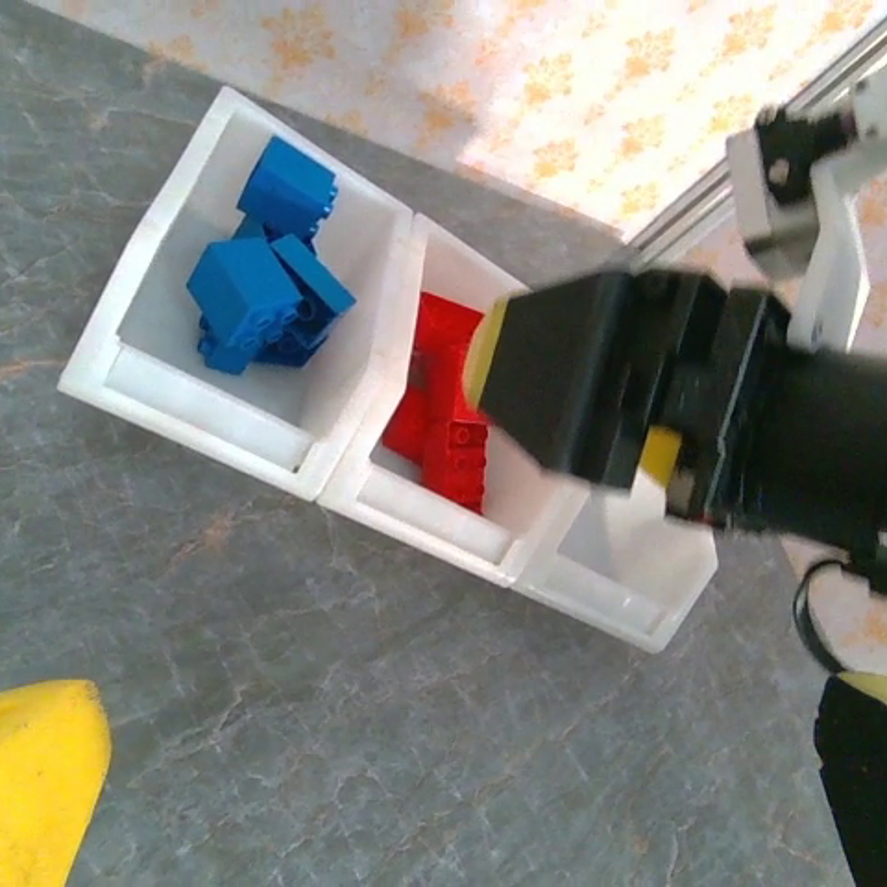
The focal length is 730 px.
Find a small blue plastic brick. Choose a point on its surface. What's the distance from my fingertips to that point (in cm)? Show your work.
Where the fingertips would meet: pixel (456, 714), depth ≈ 9.4 cm
Small blue plastic brick: pixel (291, 193), depth ≈ 37.5 cm
Forward = object depth − fingertip depth = 37.5 − 9.4 = 28.1 cm
Right of the fingertips ≈ -8.2 cm
Down from the fingertips ≈ -16.5 cm
Total distance = √(forward² + right² + down²) = √(28.1² + (-8.2)² + (-16.5)²) = 33.6 cm
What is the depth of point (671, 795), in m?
0.432
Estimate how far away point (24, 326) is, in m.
0.327
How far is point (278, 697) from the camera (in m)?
0.314
